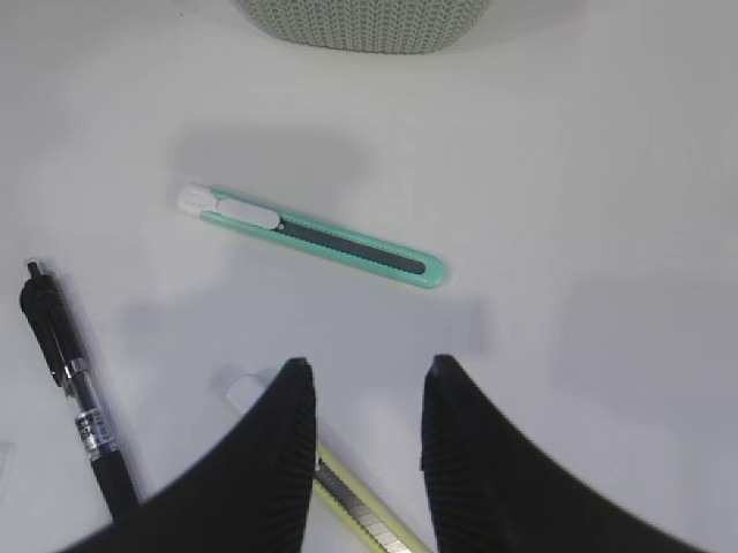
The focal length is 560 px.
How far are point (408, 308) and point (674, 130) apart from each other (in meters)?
0.163

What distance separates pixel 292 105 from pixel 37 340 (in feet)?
0.525

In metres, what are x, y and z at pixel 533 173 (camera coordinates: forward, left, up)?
(0.281, -0.080, 0.040)

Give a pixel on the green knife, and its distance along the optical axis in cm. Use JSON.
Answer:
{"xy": [310, 235], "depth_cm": 26.2}

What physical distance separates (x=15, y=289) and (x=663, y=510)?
299mm

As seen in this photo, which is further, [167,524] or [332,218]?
[332,218]

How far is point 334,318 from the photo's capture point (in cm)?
25.9

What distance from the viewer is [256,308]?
0.260 meters

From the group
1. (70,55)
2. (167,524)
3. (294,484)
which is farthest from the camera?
(70,55)

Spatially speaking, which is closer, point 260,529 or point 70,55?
point 260,529

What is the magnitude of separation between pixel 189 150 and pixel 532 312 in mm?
183

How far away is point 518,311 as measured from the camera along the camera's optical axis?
0.261m

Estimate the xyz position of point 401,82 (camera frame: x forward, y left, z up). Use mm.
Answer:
(295, -16, 90)

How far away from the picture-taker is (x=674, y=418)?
247 millimetres

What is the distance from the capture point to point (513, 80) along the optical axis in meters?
0.296

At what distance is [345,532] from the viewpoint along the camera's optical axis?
23.3 centimetres

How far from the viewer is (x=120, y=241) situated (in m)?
0.268

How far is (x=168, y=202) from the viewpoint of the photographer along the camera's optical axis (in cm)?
27.4

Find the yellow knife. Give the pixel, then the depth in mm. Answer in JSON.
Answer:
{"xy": [356, 500], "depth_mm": 231}
